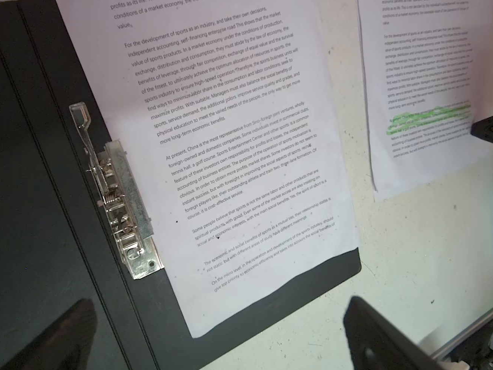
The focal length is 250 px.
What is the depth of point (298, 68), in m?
0.237
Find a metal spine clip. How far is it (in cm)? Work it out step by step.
Location: (114, 205)
Endpoints: (84, 103), (147, 274)
Apparent size = sqrt((147 - 84)**2 + (274 - 103)**2) = 182 px
Real size ~ 13.4 cm
Depth = focal length * real size / apparent size = 250 * 13.4 / 182 = 18.4 cm
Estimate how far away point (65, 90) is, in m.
0.179
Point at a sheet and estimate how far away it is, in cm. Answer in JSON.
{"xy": [194, 31], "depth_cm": 20.4}
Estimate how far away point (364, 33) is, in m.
0.257
